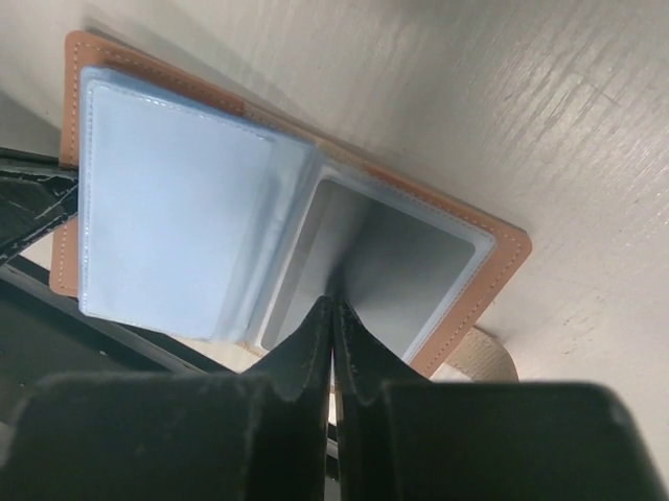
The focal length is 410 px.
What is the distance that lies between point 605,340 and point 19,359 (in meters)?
0.290

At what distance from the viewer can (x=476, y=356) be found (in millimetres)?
153

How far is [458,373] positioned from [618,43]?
0.404ft

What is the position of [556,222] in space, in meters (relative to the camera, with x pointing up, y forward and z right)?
(0.010, 0.122, 0.068)

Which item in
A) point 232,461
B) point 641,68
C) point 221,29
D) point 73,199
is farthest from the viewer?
point 73,199

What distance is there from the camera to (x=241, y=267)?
5.95 inches

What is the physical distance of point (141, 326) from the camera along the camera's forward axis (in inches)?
6.38

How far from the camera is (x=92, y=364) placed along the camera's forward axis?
21.6cm

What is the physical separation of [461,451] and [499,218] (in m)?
0.109

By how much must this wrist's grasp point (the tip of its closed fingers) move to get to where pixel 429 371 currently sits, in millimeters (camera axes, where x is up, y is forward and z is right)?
(-28, 12, 40)

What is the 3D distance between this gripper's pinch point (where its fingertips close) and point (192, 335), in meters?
0.062

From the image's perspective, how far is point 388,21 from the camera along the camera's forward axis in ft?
0.351

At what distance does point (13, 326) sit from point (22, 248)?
107mm

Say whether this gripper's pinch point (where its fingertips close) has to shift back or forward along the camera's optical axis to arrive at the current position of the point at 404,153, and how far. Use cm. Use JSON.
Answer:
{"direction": "back", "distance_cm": 2.6}

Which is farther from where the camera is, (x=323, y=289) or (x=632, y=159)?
(x=323, y=289)

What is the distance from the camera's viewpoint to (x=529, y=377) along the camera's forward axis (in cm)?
15.2

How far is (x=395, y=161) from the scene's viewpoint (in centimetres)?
12.5

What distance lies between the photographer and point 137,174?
4.99 inches

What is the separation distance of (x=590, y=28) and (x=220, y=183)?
11.0 cm

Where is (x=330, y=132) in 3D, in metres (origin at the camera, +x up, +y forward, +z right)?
(0.039, 0.126, -0.001)

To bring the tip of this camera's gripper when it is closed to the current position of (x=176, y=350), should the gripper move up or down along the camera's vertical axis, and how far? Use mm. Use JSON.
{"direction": "down", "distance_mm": 31}

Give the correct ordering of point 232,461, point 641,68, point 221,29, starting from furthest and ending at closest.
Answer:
point 221,29 > point 641,68 > point 232,461

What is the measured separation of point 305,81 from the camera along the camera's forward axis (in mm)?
121

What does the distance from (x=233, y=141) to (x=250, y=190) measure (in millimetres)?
17

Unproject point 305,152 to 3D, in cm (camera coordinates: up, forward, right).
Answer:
(3.3, 12.7, -0.9)

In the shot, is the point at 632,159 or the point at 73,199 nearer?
the point at 632,159
